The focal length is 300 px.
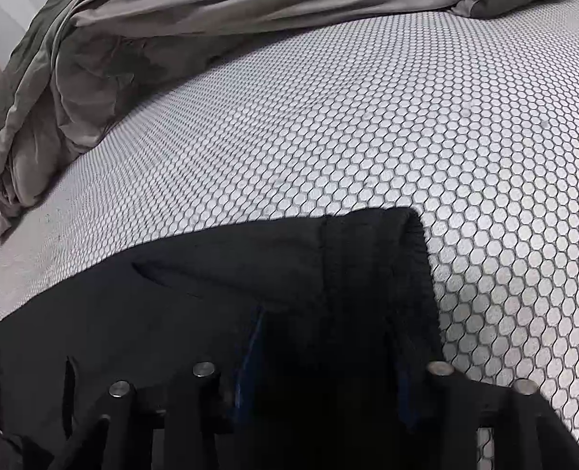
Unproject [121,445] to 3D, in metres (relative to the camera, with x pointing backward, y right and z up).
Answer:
(-0.048, -0.042, -0.049)

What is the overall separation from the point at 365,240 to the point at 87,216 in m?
0.36

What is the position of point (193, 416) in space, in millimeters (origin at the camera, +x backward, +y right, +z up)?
(-61, -25, -45)

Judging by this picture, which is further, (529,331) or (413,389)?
(529,331)

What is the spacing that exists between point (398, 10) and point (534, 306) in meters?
0.39

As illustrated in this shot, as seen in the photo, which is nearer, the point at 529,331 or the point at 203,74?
the point at 529,331

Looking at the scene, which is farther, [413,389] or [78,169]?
[78,169]

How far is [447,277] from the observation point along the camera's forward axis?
12.6 centimetres

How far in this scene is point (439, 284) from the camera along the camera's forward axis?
12.6 centimetres

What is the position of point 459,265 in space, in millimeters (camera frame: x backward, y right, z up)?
(-127, 83, -15)

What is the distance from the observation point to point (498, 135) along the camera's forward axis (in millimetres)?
152

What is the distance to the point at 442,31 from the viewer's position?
0.794ft

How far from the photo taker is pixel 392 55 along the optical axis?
0.24 meters

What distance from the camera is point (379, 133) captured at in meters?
0.19

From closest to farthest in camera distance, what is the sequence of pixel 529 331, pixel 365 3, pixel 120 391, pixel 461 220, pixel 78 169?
pixel 120 391
pixel 529 331
pixel 461 220
pixel 365 3
pixel 78 169

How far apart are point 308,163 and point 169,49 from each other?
0.37 meters

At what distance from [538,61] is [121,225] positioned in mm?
449

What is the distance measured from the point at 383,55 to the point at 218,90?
204 mm

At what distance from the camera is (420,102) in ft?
0.63

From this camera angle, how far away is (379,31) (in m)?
0.28

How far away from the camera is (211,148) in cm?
26.5

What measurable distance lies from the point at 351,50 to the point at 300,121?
127 millimetres

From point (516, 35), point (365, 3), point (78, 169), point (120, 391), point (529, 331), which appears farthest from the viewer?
point (78, 169)
